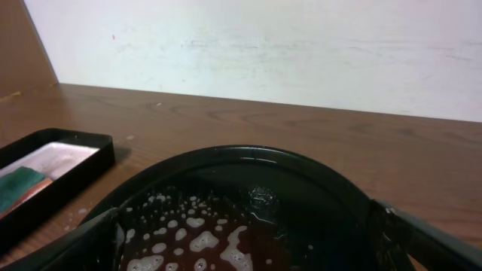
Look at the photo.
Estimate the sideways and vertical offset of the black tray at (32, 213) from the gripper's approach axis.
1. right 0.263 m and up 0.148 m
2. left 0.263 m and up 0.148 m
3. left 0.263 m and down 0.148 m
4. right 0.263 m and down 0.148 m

3.

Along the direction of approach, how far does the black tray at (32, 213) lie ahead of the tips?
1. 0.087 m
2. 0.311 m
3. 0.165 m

3.

